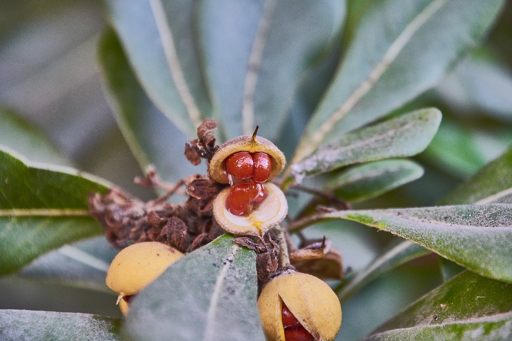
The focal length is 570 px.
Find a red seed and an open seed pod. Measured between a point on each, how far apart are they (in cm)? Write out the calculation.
Red seed: pixel (242, 198), depth ≈ 8.3 cm
Open seed pod: pixel (248, 147), depth ≈ 8.1 cm
Difference in the image plane ≈ 0.7 cm
Depth difference = 8.3 − 8.1 = 0.2 cm
Straight-line distance = √(difference in the image plane² + depth difference²) = √(0.7² + 0.2²) = 0.7 cm
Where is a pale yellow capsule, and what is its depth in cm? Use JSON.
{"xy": [138, 268], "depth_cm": 7.8}
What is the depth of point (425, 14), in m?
0.118
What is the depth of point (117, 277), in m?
0.078
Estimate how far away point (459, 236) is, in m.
0.076
